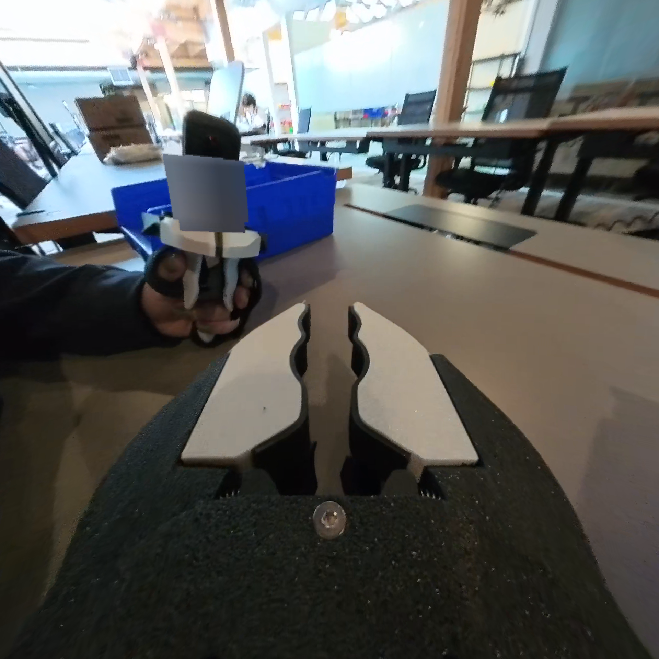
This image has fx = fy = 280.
What's the depth of the spot at pixel (570,256) in this frame, in inches? Roughly 14.5 inches.
What's the depth of the spot at pixel (123,202) in this frame, in inches? Roughly 16.9 inches.
What's the depth of the spot at pixel (641,204) in this frame, in inches? Roughly 100.9 inches.
What's the depth of the spot at pixel (580,104) in this frame, in inches? Roughly 105.0 inches.
